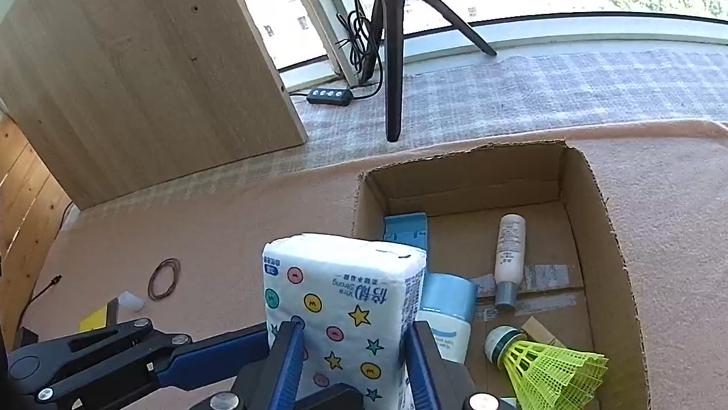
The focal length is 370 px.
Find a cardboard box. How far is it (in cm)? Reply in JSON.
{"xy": [539, 181], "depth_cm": 26.7}
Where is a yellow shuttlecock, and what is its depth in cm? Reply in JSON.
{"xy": [553, 380], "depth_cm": 16.6}
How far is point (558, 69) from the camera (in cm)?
36.8
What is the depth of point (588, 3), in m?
0.36
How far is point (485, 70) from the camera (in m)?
0.41
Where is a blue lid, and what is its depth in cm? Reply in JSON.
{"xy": [452, 295], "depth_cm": 23.7}
